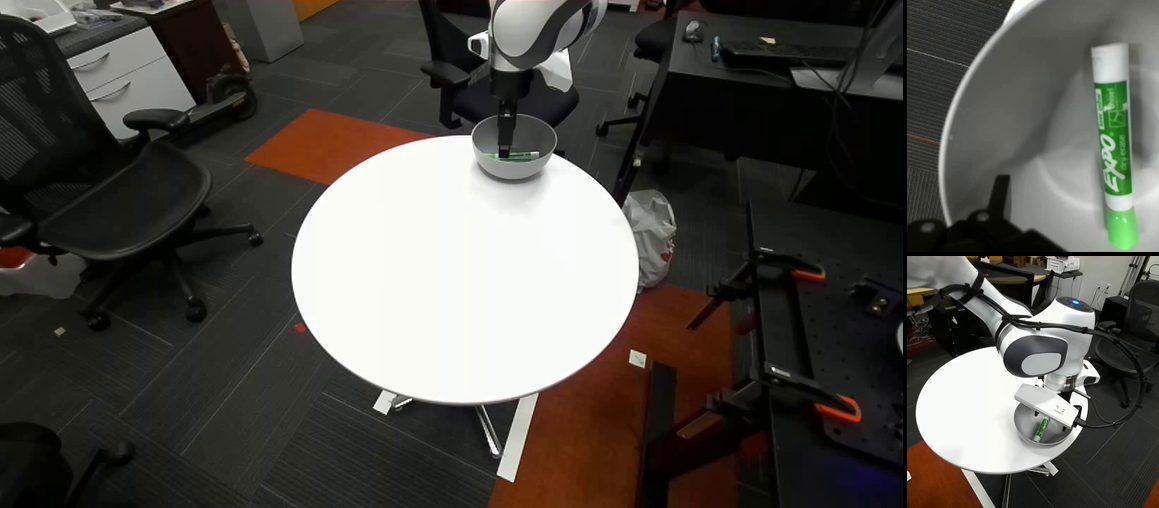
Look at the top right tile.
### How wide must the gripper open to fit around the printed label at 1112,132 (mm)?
approx. 15 mm

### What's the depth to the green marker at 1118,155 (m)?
approx. 0.166 m

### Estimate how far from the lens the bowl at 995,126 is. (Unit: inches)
approx. 6.1 in

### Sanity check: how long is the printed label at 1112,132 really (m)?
approx. 0.063 m

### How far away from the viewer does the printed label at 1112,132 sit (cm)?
approx. 16.3 cm

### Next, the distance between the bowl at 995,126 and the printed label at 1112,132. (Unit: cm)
approx. 6.2 cm

